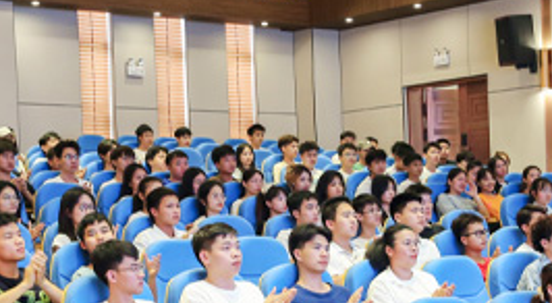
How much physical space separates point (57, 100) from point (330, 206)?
7.60 m

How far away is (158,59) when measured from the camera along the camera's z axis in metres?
14.3

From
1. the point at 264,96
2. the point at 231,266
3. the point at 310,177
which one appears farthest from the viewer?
the point at 264,96

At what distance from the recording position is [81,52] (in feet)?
44.9

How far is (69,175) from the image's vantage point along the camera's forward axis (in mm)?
8460

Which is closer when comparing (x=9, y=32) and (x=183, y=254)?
(x=183, y=254)

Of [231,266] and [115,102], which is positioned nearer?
[231,266]

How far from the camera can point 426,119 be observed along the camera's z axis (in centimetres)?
1488

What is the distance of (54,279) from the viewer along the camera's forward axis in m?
5.19

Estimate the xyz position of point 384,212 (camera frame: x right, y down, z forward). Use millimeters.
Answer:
(701, 394, 7867)

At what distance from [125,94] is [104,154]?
14.3 ft

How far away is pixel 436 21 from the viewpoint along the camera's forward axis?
575 inches

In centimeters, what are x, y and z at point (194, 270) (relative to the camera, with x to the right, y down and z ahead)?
(-34, 49, 499)

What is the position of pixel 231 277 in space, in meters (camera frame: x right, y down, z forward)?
(-0.17, 0.48, 4.67)

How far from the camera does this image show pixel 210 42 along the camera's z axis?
14.8 meters

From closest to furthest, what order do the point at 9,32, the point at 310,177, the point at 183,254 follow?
the point at 183,254 < the point at 310,177 < the point at 9,32

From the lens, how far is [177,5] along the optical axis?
550 inches

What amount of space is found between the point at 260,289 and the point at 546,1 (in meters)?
9.21

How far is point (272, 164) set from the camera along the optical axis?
10890 millimetres

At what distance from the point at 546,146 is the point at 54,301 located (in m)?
9.56

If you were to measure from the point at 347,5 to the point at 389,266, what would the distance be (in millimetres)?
9839

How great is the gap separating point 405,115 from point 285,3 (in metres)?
2.02

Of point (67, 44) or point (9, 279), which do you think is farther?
point (67, 44)
